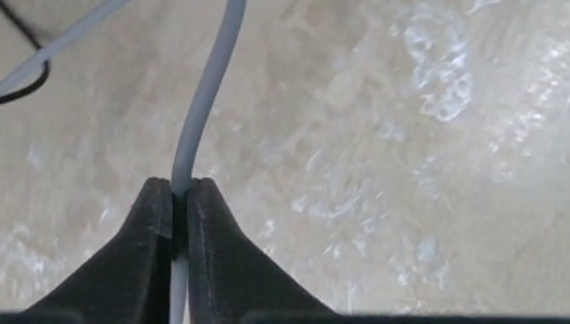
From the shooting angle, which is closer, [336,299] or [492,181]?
[492,181]

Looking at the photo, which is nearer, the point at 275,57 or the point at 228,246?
the point at 228,246

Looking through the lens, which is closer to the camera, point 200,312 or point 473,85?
point 200,312

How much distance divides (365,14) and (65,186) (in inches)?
6.16

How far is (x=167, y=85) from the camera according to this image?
0.294 meters

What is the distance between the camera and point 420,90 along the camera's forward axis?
0.944 ft

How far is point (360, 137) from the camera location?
29.6cm

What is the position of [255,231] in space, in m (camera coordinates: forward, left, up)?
(0.313, 0.015, -0.031)

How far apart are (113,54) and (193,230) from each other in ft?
0.657

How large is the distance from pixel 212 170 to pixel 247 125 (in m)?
0.027

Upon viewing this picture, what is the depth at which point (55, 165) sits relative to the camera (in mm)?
310

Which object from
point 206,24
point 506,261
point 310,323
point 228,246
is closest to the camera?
point 310,323

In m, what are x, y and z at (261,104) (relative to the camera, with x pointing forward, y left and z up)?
(0.294, 0.011, 0.025)

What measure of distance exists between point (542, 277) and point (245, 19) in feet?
0.546

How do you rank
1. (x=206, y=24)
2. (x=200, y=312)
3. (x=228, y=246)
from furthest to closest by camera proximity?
(x=206, y=24) > (x=228, y=246) > (x=200, y=312)

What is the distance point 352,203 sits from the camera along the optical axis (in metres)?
0.305

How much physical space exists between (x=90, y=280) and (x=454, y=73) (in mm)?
224

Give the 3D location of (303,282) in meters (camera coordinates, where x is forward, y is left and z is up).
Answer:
(0.318, -0.007, -0.054)

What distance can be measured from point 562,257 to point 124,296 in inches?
10.30

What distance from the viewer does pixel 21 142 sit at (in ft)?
1.009

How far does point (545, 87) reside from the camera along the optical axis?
284 millimetres

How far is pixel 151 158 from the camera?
0.305 m

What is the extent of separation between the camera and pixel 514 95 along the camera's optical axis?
0.939 feet
